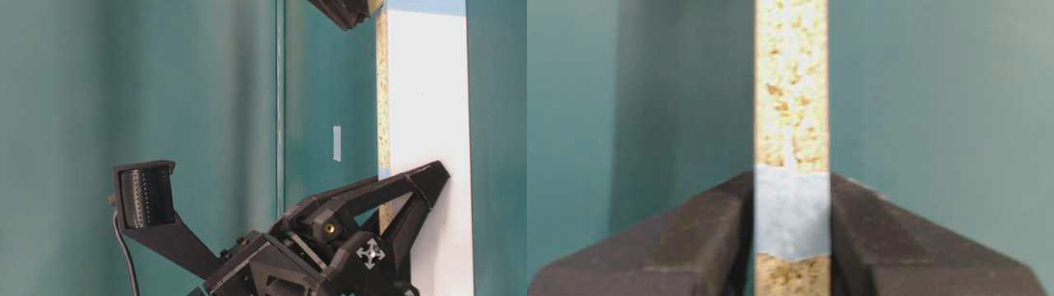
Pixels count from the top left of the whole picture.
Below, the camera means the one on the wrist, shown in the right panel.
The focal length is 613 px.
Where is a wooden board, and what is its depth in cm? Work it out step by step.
Position in the image: (792, 65)
Edges: (754, 156), (827, 155)
Size in pixels = sqrt((827 - 754)^2 + (156 - 155)^2) = 73 px
Actual size ≈ 1.8 cm
Distance = focal length * actual size / size in pixels = 613 * 1.8 / 73 = 15.1 cm
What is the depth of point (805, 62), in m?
0.15
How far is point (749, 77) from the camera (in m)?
0.19
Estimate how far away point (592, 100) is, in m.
0.19
